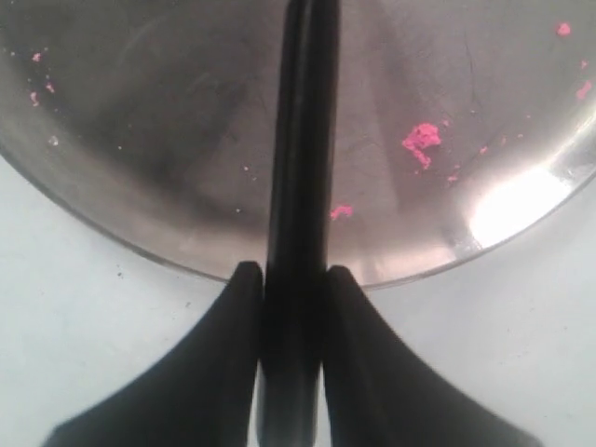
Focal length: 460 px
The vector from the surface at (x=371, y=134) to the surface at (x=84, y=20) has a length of 10.4 centimetres.
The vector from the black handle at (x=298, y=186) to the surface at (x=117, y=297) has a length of 12.2 centimetres.
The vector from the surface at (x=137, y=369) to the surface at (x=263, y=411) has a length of 11.4 centimetres.
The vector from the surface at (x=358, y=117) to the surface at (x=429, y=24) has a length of 4.0 centimetres.
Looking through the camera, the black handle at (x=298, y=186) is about 11.3 centimetres away.
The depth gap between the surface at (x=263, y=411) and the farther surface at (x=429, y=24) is 4.7 centimetres.
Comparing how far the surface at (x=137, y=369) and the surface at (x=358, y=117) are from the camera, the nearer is the surface at (x=358, y=117).
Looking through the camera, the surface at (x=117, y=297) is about 19.7 centimetres away.
